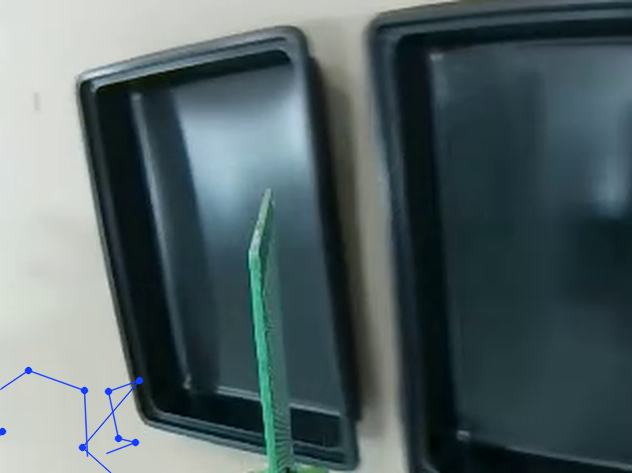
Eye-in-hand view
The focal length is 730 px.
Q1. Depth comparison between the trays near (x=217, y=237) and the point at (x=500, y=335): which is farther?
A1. The trays near (x=217, y=237)

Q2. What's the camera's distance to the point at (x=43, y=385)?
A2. About 48.8 cm

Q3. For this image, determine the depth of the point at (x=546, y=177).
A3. About 25.7 cm

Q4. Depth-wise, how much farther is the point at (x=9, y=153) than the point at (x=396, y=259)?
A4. About 17.4 cm

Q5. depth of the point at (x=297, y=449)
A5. About 32.8 cm

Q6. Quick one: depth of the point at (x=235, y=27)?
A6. About 32.4 cm

